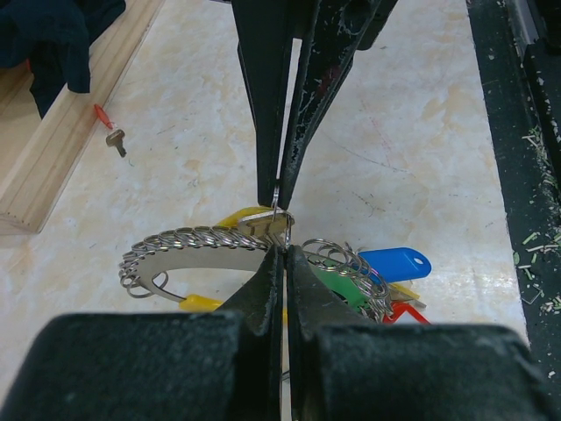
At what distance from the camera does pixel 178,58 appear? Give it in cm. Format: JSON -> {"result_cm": 47.7}
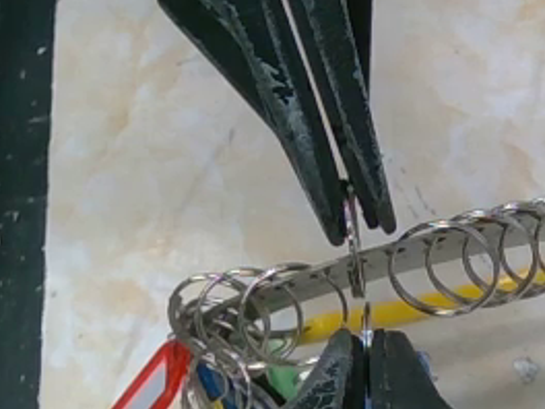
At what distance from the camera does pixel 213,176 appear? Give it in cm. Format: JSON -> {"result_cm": 31.4}
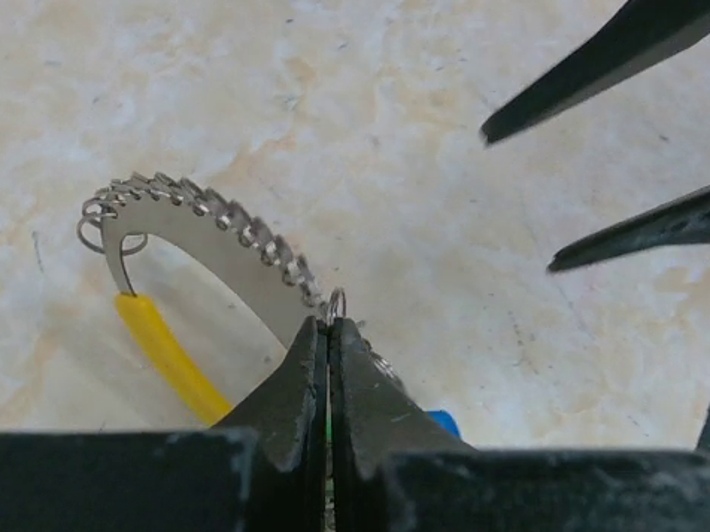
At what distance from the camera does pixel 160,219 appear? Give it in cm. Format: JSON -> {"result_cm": 17.3}
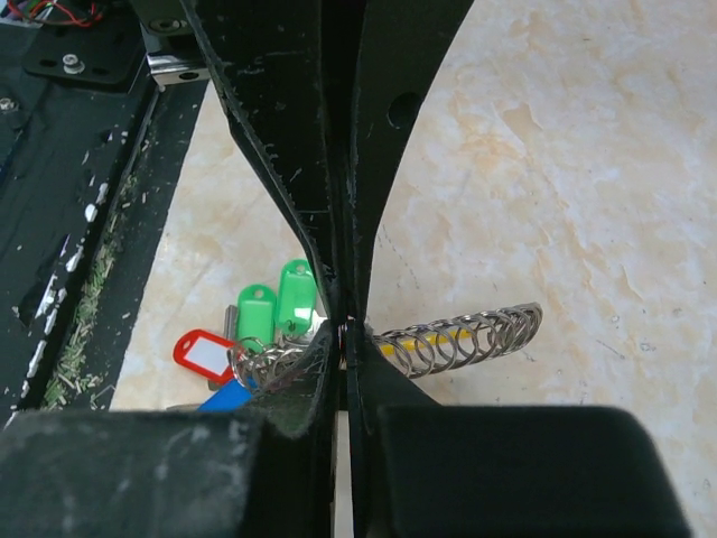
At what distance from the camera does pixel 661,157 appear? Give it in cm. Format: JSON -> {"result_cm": 34.6}
